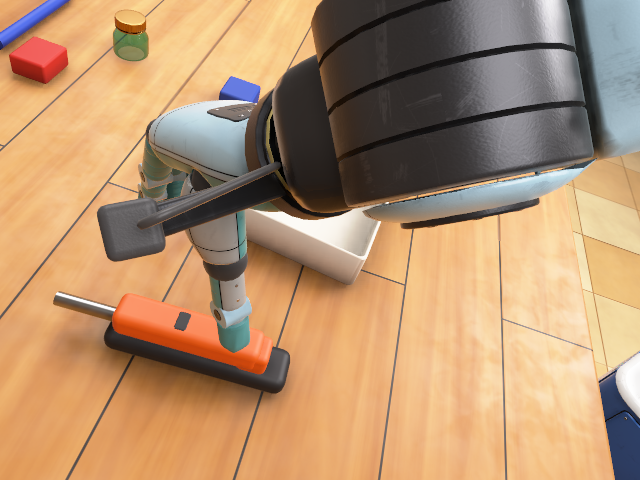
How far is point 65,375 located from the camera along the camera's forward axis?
473mm

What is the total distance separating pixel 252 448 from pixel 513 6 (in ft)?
1.442

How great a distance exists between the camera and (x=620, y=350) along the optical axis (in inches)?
66.61

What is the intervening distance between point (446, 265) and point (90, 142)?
0.493 meters

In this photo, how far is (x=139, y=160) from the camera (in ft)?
2.191

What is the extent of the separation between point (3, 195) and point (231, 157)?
0.460 meters

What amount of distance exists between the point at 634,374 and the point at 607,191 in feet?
5.708

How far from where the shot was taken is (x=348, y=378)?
21.41 inches

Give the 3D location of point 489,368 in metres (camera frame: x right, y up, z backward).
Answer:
(0.197, -0.149, -0.598)

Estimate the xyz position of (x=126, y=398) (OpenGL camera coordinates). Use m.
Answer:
(-0.178, -0.146, -0.473)

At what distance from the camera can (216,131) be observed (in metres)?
0.259

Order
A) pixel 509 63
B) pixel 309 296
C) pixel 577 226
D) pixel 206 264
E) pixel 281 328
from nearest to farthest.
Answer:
pixel 509 63, pixel 206 264, pixel 281 328, pixel 309 296, pixel 577 226

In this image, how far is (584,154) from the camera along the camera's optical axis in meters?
0.140

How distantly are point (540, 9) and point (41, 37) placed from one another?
84.0 cm

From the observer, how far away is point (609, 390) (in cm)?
80.6

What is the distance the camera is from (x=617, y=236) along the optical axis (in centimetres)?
209.1

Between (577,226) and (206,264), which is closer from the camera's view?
(206,264)

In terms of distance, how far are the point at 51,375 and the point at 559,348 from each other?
0.572 meters

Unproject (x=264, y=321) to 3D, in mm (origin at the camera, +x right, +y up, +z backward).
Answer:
(-61, -89, -562)

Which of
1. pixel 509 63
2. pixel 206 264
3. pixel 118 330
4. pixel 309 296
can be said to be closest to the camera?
pixel 509 63

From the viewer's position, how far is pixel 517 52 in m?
0.130

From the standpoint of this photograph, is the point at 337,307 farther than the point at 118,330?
Yes
